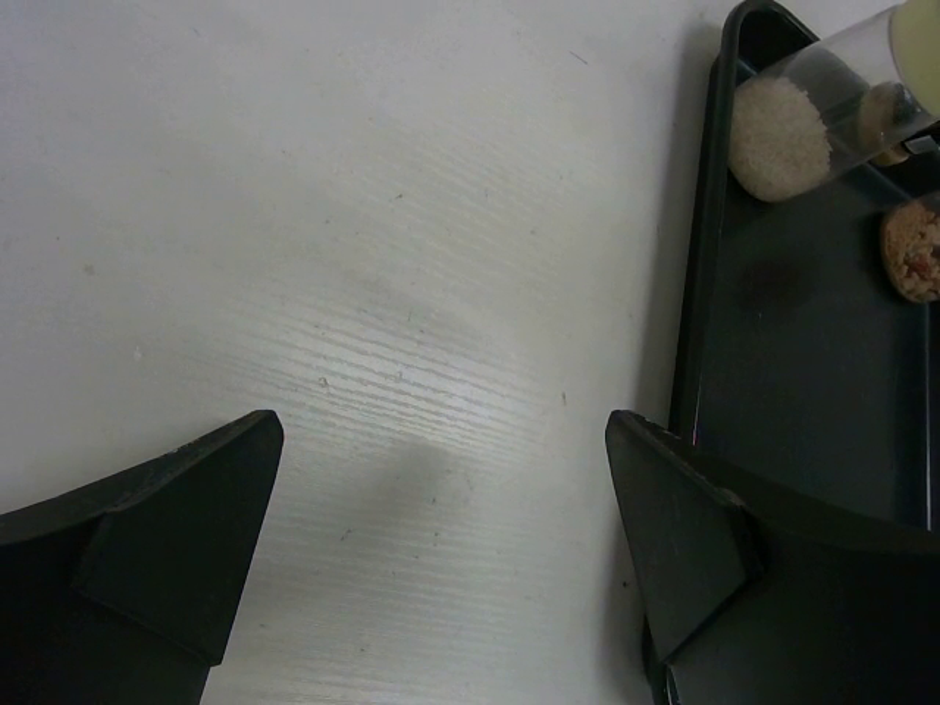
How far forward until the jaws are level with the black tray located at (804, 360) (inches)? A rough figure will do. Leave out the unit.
4
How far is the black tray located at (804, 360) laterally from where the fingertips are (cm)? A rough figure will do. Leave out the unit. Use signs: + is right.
+18
